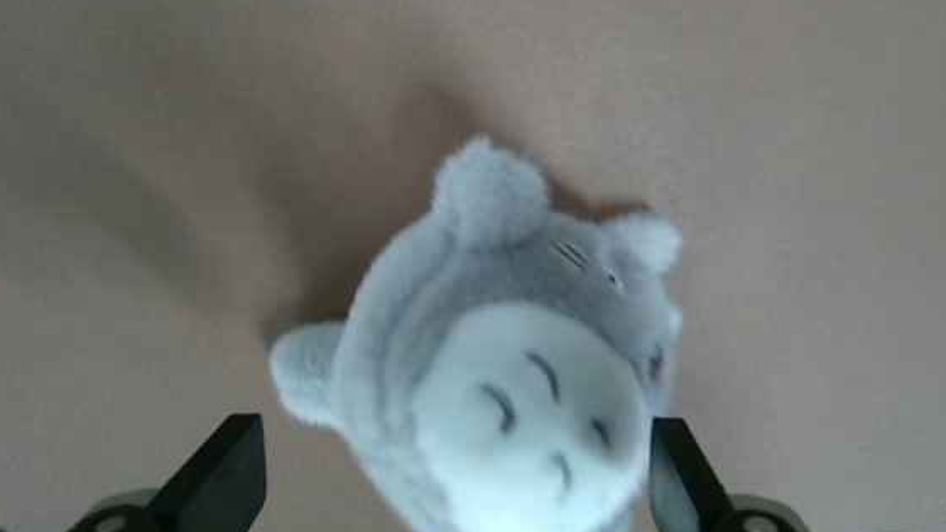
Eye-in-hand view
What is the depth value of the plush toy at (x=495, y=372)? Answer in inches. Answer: Around 5.5 inches
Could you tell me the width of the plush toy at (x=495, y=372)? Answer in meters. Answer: Around 0.106 meters
